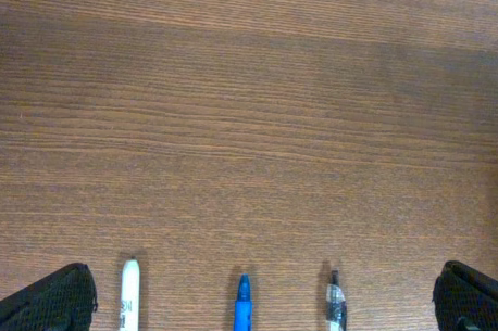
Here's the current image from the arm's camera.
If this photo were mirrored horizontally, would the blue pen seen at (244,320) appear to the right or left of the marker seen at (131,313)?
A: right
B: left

B

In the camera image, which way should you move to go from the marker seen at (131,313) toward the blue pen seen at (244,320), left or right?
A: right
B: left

A

